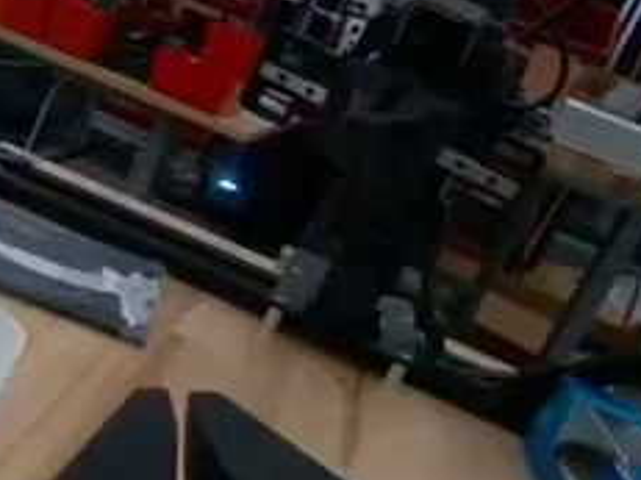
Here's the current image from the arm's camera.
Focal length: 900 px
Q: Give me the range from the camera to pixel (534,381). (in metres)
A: It's roughly 0.775 metres from the lens.
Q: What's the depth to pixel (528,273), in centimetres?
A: Its depth is about 400.9 centimetres.
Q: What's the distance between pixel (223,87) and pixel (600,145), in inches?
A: Straight line: 36.3 inches.
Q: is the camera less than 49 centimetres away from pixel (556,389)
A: nope
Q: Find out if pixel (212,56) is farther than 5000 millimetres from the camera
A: nope
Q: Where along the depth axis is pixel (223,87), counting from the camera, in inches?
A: Its depth is about 90.7 inches.
